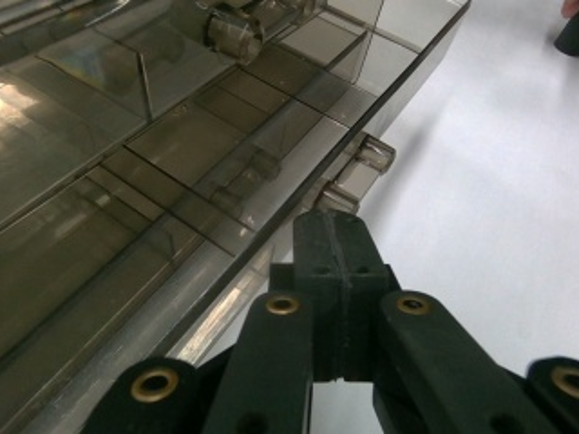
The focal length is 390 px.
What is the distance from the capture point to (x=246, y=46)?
0.294ft

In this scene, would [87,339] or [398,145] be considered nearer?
[87,339]

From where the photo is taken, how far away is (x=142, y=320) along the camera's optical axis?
11.7cm

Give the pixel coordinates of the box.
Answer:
(85, 181)

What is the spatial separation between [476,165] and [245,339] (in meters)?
0.187

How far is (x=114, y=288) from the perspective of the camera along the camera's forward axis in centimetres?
11.9

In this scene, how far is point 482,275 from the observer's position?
0.169 m

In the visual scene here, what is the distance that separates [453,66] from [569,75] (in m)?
0.095

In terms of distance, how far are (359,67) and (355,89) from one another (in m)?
0.011

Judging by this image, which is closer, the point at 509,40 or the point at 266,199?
the point at 266,199

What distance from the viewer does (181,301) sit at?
0.127m

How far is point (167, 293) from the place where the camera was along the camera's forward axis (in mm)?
126

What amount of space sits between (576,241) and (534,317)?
0.185 ft

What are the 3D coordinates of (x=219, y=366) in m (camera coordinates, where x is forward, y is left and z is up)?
(0.065, 0.012, -0.025)

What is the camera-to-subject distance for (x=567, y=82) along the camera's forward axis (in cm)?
27.6

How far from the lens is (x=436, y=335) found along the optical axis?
62mm

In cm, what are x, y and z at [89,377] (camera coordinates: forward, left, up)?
(9.9, 5.1, -4.1)

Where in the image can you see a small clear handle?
[360, 169]

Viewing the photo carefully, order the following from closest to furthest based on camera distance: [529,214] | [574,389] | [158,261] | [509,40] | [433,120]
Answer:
[574,389]
[158,261]
[529,214]
[433,120]
[509,40]
